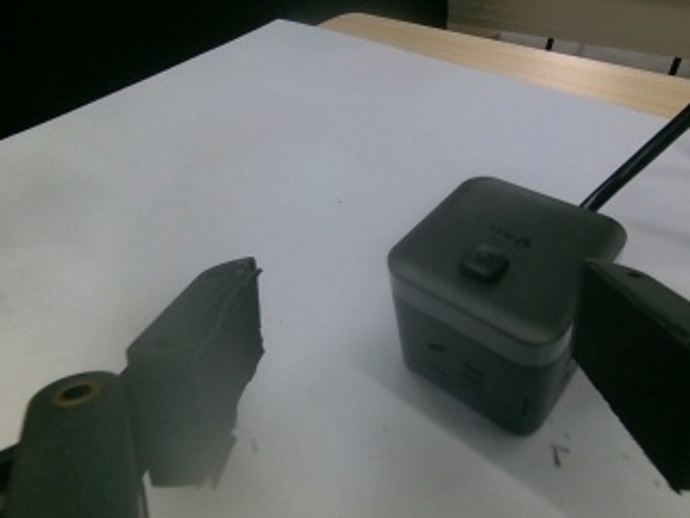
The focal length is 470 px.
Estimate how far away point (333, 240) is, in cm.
24.6
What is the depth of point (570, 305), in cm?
12.9
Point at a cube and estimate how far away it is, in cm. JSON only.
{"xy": [501, 292], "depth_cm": 13.5}
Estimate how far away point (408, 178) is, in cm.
27.5
